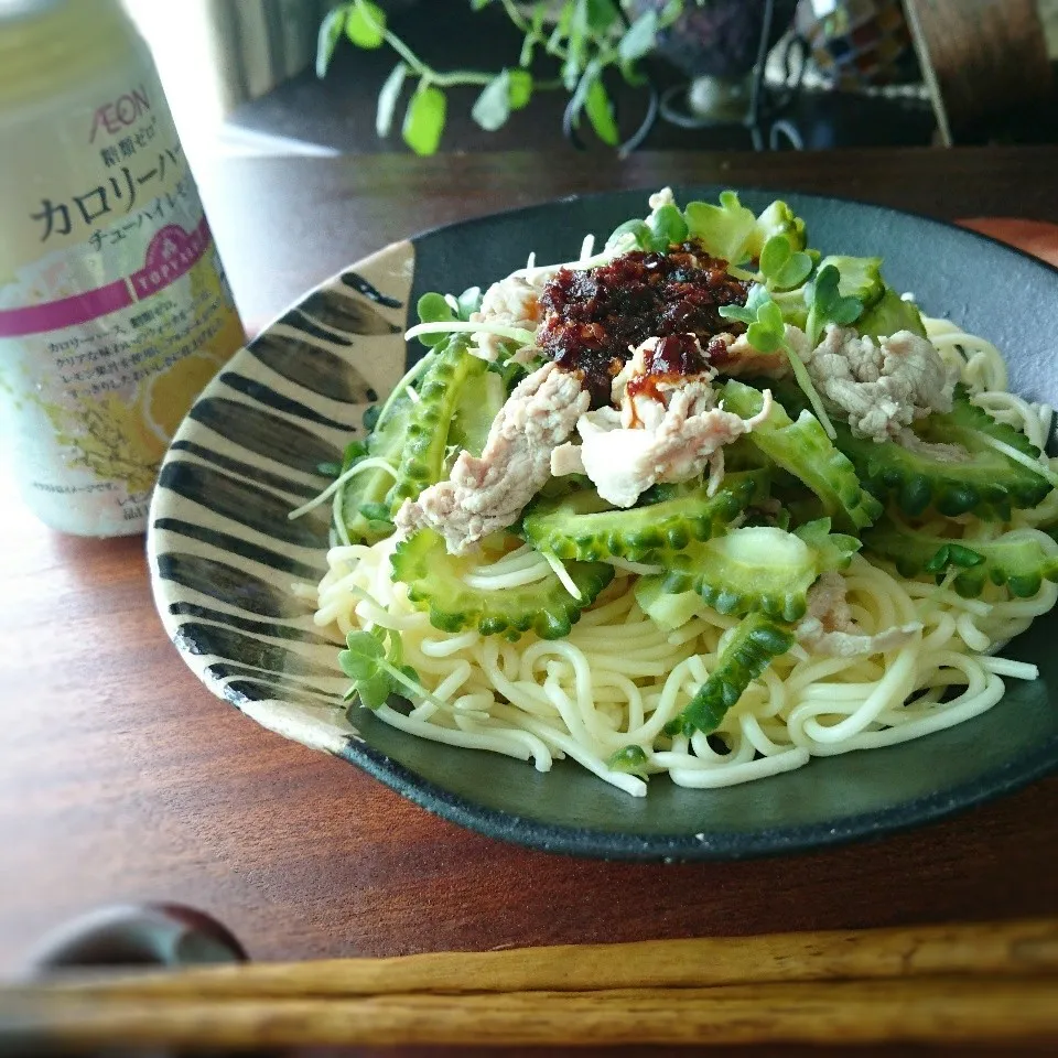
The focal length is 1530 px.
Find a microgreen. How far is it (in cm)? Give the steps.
Location: (775, 339)
Edge pixels: (746, 300), (837, 434)
Apparent size = sqrt((837 - 746)^2 + (434 - 300)^2) = 162 px
Physical size: about 3.8 cm
Distance from the camera = focal length * physical size / apparent size = 1530 * 3.8 / 162 = 35.9 cm
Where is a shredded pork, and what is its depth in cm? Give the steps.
Location: (655, 433)
Edge pixels: (551, 466), (769, 396)
Apparent size = sqrt((769 - 551)^2 + (466 - 396)^2) = 229 px
Physical size: about 5.3 cm
Distance from the camera = focal length * physical size / apparent size = 1530 * 5.3 / 229 = 35.4 cm
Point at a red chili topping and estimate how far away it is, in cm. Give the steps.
Location: (634, 310)
Edge pixels: (537, 341), (746, 283)
Apparent size = sqrt((746 - 537)^2 + (341 - 283)^2) = 217 px
Physical size: about 5.4 cm
Distance from the camera = focal length * physical size / apparent size = 1530 * 5.4 / 217 = 38.1 cm
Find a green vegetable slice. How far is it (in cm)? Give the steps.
Location: (637, 524)
Edge pixels: (527, 539), (765, 490)
Apparent size = sqrt((765 - 527)^2 + (539 - 490)^2) = 243 px
Physical size: about 5.6 cm
Distance from the camera = focal length * physical size / apparent size = 1530 * 5.6 / 243 = 35.3 cm
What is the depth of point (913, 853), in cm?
34.0
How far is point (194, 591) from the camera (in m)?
0.376
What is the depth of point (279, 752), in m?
0.377
